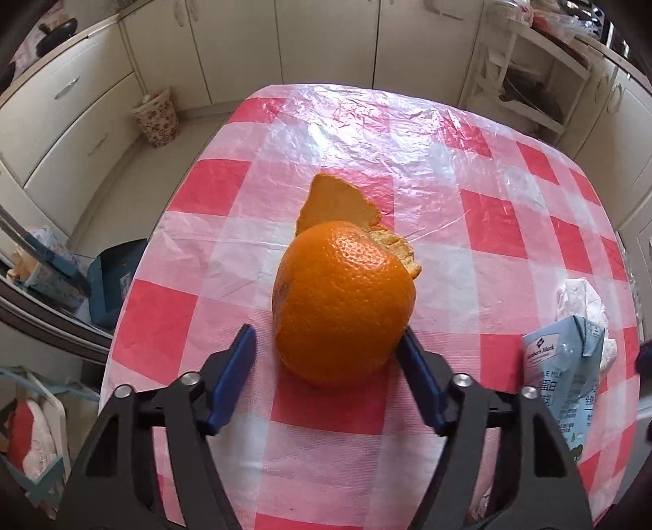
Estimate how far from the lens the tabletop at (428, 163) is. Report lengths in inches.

7.2

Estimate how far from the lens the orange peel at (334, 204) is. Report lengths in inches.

5.3

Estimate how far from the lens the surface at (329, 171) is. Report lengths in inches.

6.9

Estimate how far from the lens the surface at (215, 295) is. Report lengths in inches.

5.2

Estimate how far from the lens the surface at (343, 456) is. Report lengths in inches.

3.7

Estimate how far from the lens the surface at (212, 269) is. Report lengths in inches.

5.5

